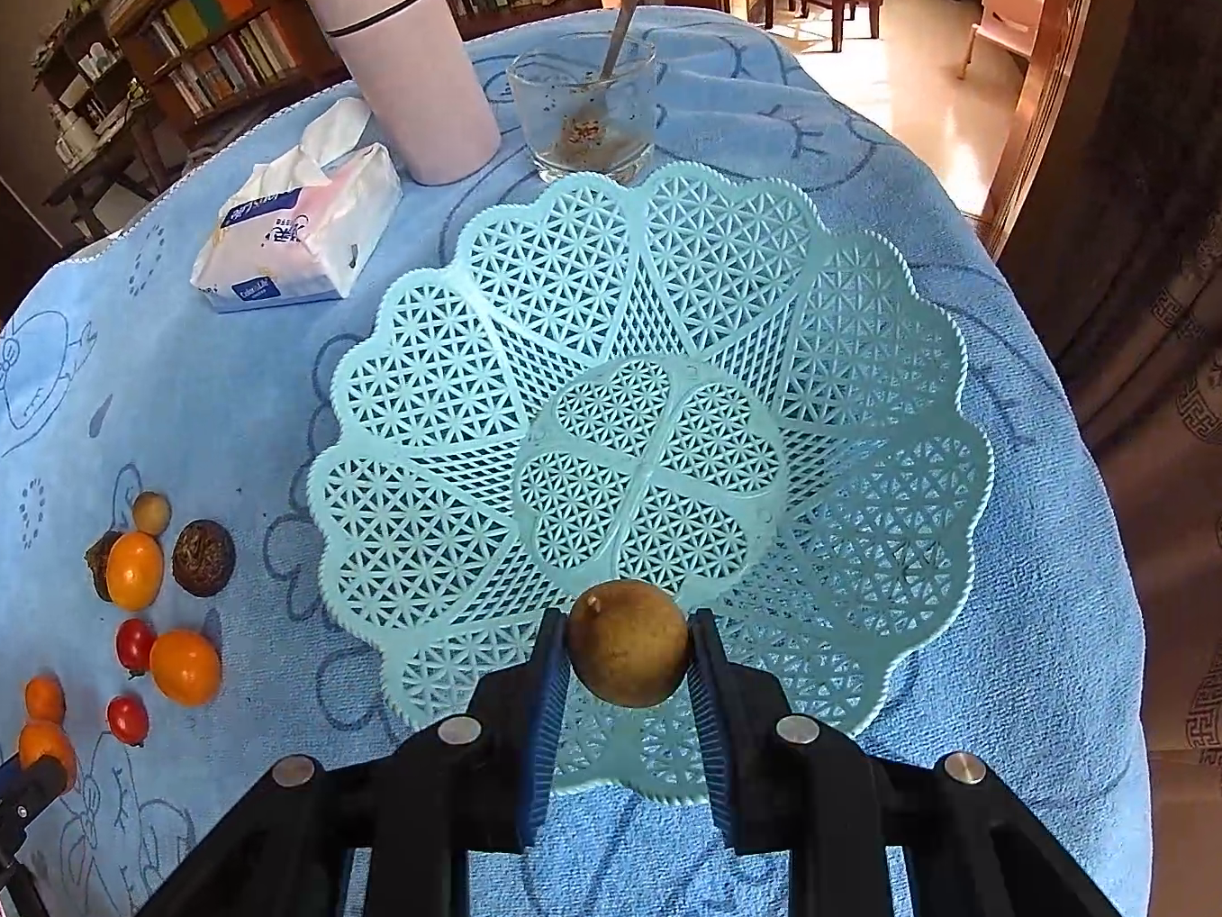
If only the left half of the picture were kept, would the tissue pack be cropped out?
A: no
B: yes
A: no

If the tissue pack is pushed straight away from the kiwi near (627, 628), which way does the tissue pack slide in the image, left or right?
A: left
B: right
A: left

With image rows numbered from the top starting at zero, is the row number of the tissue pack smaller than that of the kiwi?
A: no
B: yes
B: yes

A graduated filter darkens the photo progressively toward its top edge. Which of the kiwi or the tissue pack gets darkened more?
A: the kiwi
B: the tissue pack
B: the tissue pack

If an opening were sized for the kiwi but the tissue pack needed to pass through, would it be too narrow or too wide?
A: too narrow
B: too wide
A: too narrow

